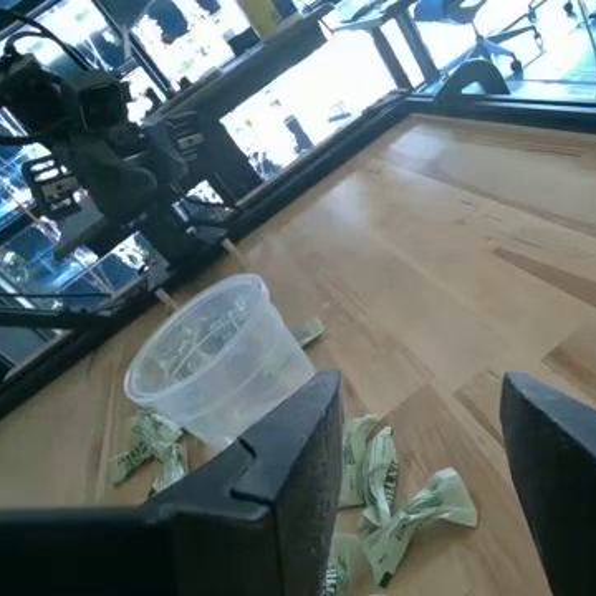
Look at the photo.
<question>In the wrist camera image, which vertical direction is the round plastic cup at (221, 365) from the green-and-white packet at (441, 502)? Reply with down or up.</question>
<answer>Up.</answer>
<question>Would the round plastic cup need to be moved right to sit directly in line with the unmoving gripper? Yes or no?</question>
<answer>Yes.</answer>
<question>Given that the round plastic cup won't move, must the green-and-white packet go left or right to reach it?</question>
<answer>Left.</answer>
<question>Does moving the gripper forward 28 cm result in the fingertips stopping short of the round plastic cup? Yes or no?</question>
<answer>No.</answer>
